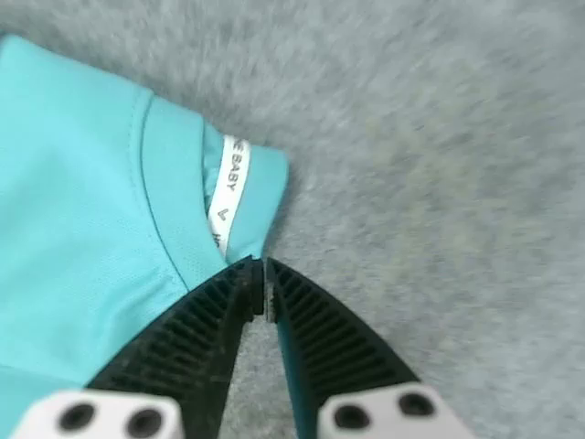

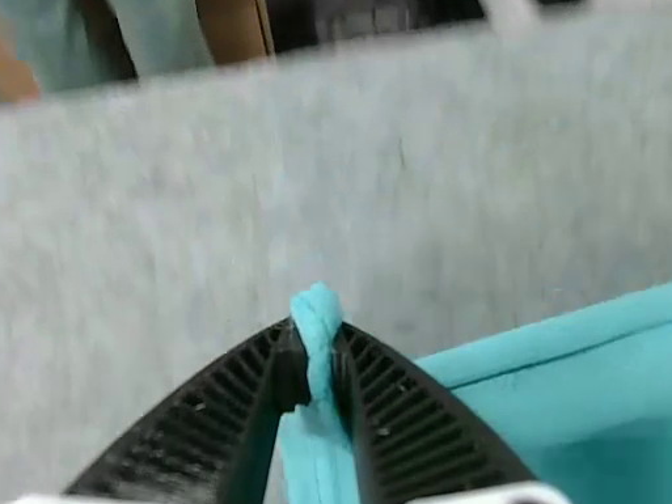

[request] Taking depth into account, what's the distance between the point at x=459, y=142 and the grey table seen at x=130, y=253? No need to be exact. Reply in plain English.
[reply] In the real scene, the point at x=459, y=142 and the grey table seen at x=130, y=253 are separated by 0.16m, point to point.
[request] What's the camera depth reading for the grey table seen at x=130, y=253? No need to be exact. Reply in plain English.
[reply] The distance from the camera to the grey table seen at x=130, y=253 comes out to 0.26m.
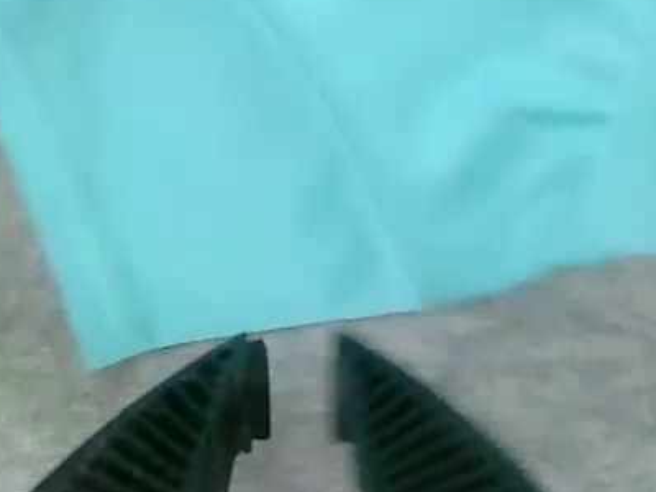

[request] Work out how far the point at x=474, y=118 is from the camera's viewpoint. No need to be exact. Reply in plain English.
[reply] The image puts the point at x=474, y=118 at a depth of 0.20m.
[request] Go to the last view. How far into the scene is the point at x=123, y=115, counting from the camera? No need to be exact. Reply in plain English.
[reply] The point at x=123, y=115 appears at a camera distance of 0.19m.
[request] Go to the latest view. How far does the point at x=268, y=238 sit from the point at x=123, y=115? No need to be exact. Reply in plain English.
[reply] Measured in 3D, the distance from the point at x=123, y=115 to the point at x=268, y=238 is 0.05m.
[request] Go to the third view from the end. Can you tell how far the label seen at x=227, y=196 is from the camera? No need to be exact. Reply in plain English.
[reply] From the lens, the label seen at x=227, y=196 is about 0.16m away.
